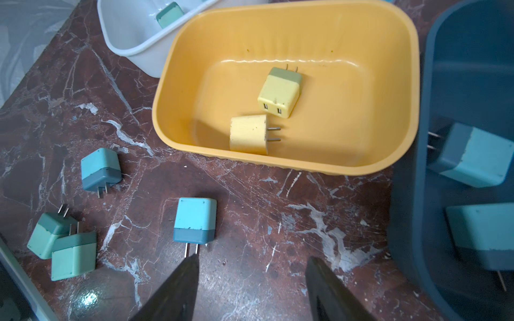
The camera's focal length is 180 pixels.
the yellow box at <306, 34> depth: 21.0 cm.
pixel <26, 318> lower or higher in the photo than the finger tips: Lower.
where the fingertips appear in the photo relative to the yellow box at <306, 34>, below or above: Below.
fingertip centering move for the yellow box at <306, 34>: 6.2 cm right, 11.8 cm up.
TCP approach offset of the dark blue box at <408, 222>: 3.5 cm.
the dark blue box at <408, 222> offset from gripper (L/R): 11.1 cm right.
